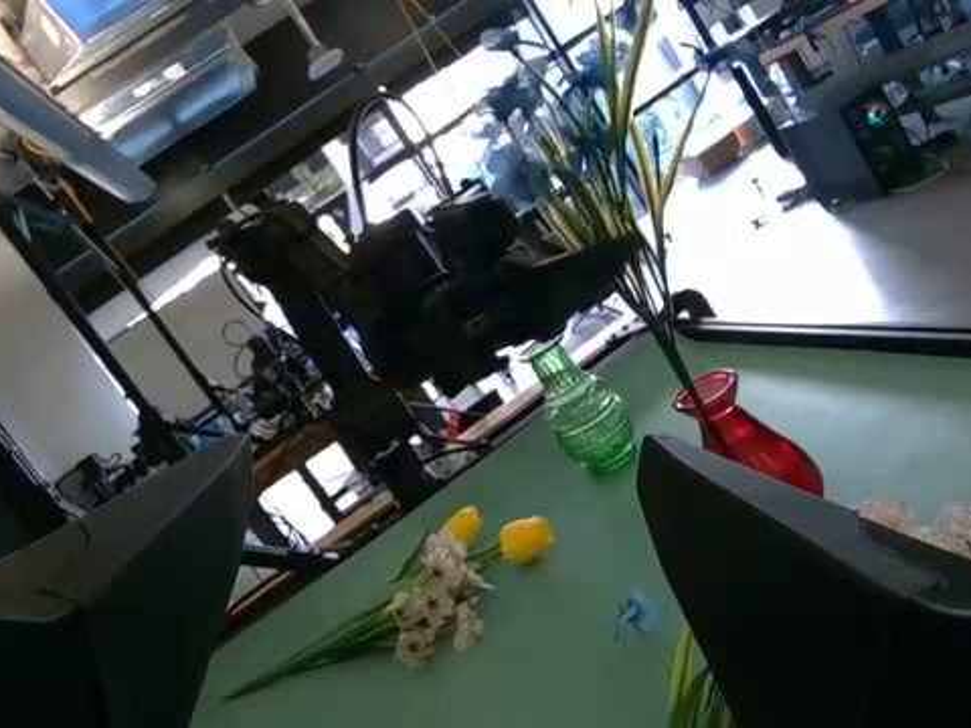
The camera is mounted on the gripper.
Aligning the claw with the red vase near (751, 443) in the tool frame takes 0.211 metres right and 0.140 metres down.
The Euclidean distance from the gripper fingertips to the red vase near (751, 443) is 0.373 metres.
